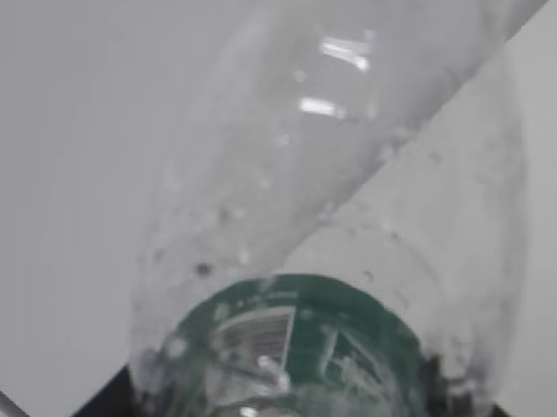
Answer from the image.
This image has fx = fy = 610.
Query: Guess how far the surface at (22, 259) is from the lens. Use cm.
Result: 38.2 centimeters
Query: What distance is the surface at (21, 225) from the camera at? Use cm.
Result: 37.9 centimeters
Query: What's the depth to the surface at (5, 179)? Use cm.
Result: 37.1 centimeters
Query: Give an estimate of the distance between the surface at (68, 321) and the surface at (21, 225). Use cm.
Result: 6.9 centimeters
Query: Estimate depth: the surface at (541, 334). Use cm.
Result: 25.4 centimeters
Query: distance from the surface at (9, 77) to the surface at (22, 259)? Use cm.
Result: 11.1 centimeters
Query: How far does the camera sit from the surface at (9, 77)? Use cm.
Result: 36.1 centimeters
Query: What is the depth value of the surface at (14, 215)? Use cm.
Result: 37.7 centimeters
